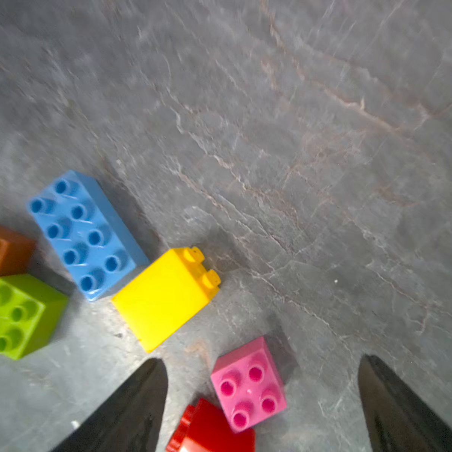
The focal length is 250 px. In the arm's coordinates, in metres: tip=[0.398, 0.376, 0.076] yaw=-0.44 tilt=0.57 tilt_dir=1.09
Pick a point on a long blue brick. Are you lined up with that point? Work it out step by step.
Long blue brick: pixel (84, 234)
Going straight down, the gripper lands at: (260, 324)
Offset right in the image ≈ -0.097 m
Offset up in the image ≈ 0.049 m
Image right, in the arm's axes = (cos(yaw), sin(yaw)) = (cos(-0.44), sin(-0.44)) = (0.905, -0.426)
Image up, in the arm's axes = (-sin(yaw), cos(yaw)) = (0.426, 0.905)
Move = offset right × image right + offset up × image up = -0.097 × (0.905, -0.426) + 0.049 × (0.426, 0.905) = (-0.067, 0.086) m
Target = tip + move = (0.398, 0.376) + (-0.067, 0.086) = (0.331, 0.462) m
Distance to move = √((-0.067)² + 0.086²) = 0.109 m
Lined up (within 0.02 m)? 0.109 ≥ 0.02, so no
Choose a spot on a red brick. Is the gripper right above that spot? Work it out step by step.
Red brick: pixel (212, 430)
Going straight down, the gripper lands at: (260, 324)
Offset right in the image ≈ -0.025 m
Offset up in the image ≈ -0.047 m
Image right, in the arm's axes = (cos(yaw), sin(yaw)) = (cos(-0.44), sin(-0.44)) = (0.905, -0.426)
Image up, in the arm's axes = (-sin(yaw), cos(yaw)) = (0.426, 0.905)
Move = offset right × image right + offset up × image up = -0.025 × (0.905, -0.426) + (-0.047) × (0.426, 0.905) = (-0.043, -0.032) m
Target = tip + move = (0.398, 0.376) + (-0.043, -0.032) = (0.355, 0.344) m
Distance to move = √((-0.043)² + (-0.032)²) = 0.054 m
Lined up (within 0.02 m)? 0.054 ≥ 0.02, so no
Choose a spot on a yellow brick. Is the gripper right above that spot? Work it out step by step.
Yellow brick: pixel (164, 297)
Going straight down, the gripper lands at: (260, 324)
Offset right in the image ≈ -0.048 m
Offset up in the image ≈ 0.020 m
Image right, in the arm's axes = (cos(yaw), sin(yaw)) = (cos(-0.44), sin(-0.44)) = (0.905, -0.426)
Image up, in the arm's axes = (-sin(yaw), cos(yaw)) = (0.426, 0.905)
Move = offset right × image right + offset up × image up = -0.048 × (0.905, -0.426) + 0.020 × (0.426, 0.905) = (-0.035, 0.039) m
Target = tip + move = (0.398, 0.376) + (-0.035, 0.039) = (0.363, 0.415) m
Distance to move = √((-0.035)² + 0.039²) = 0.052 m
Lined up (within 0.02 m)? 0.052 ≥ 0.02, so no
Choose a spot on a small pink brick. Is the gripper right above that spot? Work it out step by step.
Small pink brick: pixel (248, 385)
Going straight down, the gripper lands at: (260, 324)
Offset right in the image ≈ -0.006 m
Offset up in the image ≈ -0.025 m
Image right, in the arm's axes = (cos(yaw), sin(yaw)) = (cos(-0.44), sin(-0.44)) = (0.905, -0.426)
Image up, in the arm's axes = (-sin(yaw), cos(yaw)) = (0.426, 0.905)
Move = offset right × image right + offset up × image up = -0.006 × (0.905, -0.426) + (-0.025) × (0.426, 0.905) = (-0.016, -0.020) m
Target = tip + move = (0.398, 0.376) + (-0.016, -0.020) = (0.382, 0.356) m
Distance to move = √((-0.016)² + (-0.020)²) = 0.026 m
Lined up (within 0.02 m)? 0.026 ≥ 0.02, so no
